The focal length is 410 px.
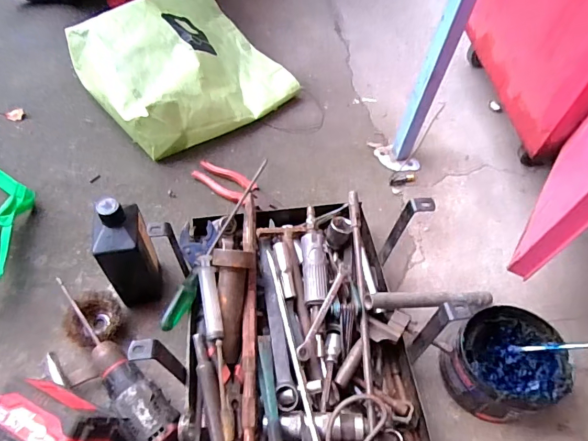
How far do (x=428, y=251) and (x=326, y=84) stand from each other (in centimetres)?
40.6

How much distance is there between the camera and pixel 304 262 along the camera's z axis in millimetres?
558

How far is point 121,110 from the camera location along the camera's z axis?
66.2 centimetres

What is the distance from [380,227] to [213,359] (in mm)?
339

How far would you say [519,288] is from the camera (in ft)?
2.10

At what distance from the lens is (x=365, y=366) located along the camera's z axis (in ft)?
1.65

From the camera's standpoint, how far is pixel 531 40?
0.64 metres

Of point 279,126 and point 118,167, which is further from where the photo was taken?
point 279,126

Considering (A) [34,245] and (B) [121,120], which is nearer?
(A) [34,245]

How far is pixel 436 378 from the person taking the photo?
56.5 centimetres

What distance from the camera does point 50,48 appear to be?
807 millimetres

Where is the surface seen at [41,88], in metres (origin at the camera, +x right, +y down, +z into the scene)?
(-0.482, -0.252, 0.751)

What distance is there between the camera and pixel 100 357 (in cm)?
48.9

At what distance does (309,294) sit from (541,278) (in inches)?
14.57

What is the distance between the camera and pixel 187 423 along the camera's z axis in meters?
0.45

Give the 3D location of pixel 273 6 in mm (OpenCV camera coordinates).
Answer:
(-50, -503, 974)

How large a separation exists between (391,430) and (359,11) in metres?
0.89

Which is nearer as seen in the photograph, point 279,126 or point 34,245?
point 34,245

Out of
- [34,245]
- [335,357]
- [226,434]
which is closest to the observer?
[226,434]

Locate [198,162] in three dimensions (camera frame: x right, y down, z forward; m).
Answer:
(-0.171, -0.104, 0.728)

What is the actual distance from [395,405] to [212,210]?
38.9 centimetres

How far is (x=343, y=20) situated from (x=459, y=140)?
1.359ft

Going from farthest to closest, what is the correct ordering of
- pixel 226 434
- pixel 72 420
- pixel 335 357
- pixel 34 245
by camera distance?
pixel 34 245 > pixel 335 357 > pixel 226 434 > pixel 72 420
